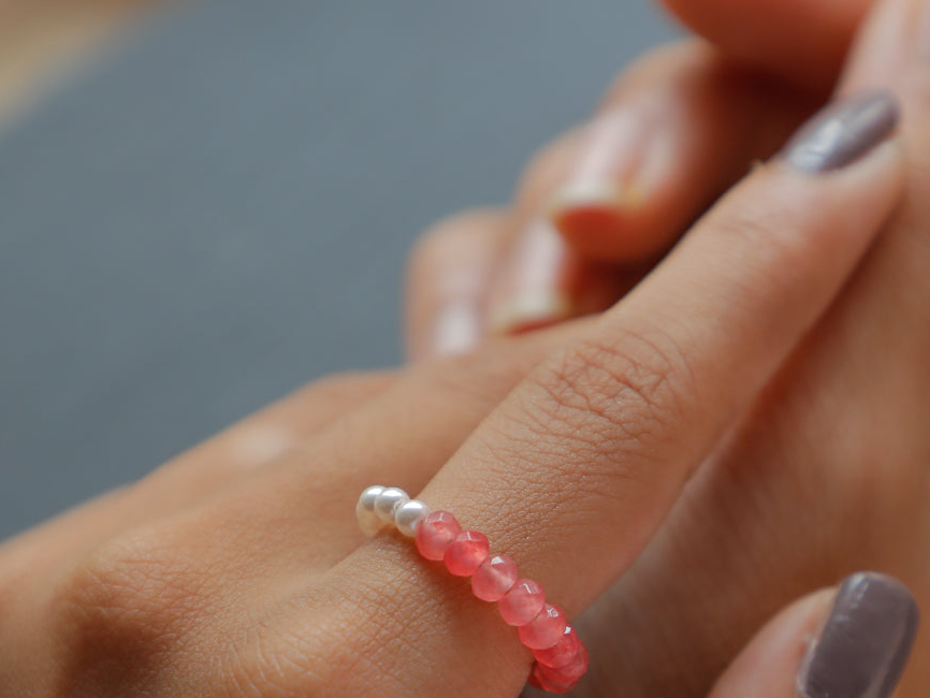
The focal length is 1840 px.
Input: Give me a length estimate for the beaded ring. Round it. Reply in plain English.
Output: In the real world, the longest dimension of the beaded ring is about 2 cm.
